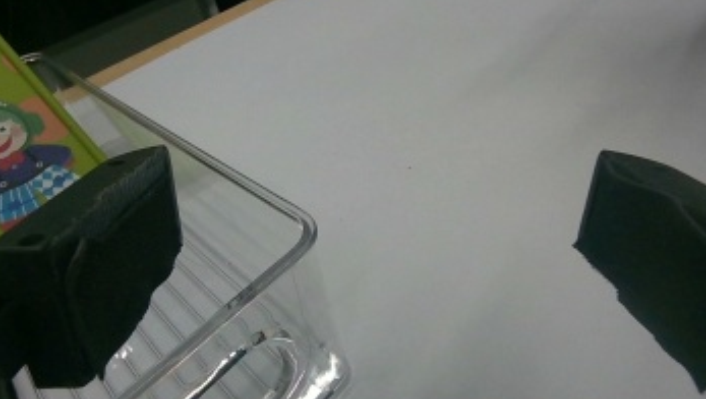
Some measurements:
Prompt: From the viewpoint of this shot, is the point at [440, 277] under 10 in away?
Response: yes

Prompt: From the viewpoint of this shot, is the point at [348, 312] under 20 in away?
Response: yes

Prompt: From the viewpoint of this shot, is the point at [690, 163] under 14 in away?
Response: yes

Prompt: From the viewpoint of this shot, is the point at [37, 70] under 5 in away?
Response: no

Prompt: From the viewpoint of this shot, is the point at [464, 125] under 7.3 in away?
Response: no

